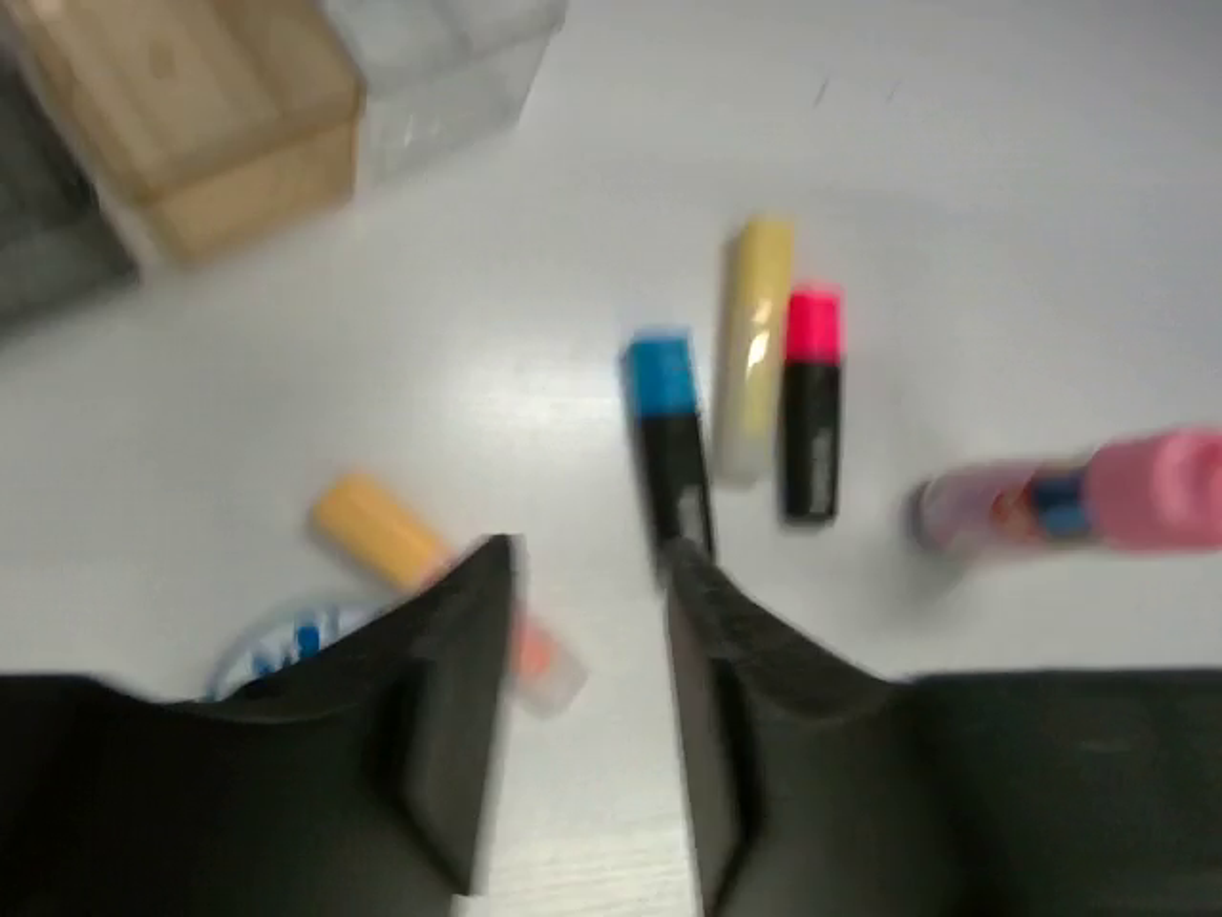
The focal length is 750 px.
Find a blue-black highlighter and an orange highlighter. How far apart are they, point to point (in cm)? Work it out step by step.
Blue-black highlighter: at (663, 402), depth ≈ 30.9 cm
Orange highlighter: at (358, 514), depth ≈ 26.3 cm
Offset in the image plane ≈ 11.9 cm
Depth offset = 30.9 − 26.3 = 4.6 cm
Straight-line distance = √(offset in the image plane² + depth offset²) = √(11.9² + 4.6²) = 12.8 cm
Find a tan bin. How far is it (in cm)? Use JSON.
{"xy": [214, 109], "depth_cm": 28.3}
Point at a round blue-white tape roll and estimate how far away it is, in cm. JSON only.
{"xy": [298, 629], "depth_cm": 20.5}
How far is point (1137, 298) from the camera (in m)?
0.429
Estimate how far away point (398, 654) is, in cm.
8.6
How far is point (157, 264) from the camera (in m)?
0.270
